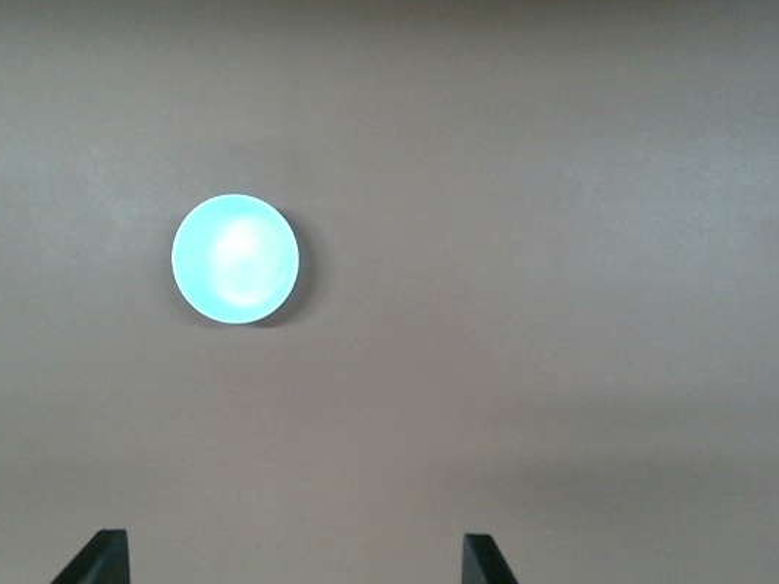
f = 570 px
Prompt: In this wrist-cam shot, is the light blue bowl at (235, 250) right of the fingers?
Response: No.

Prompt: how far do I still have to push forward to be even with the light blue bowl
Measure in meters.
Response: About 0.413 m.

Prompt: What up/down adjustment of the end effector, in its own frame, centers it on the light blue bowl in meters?
Response: Up 0.101 m.

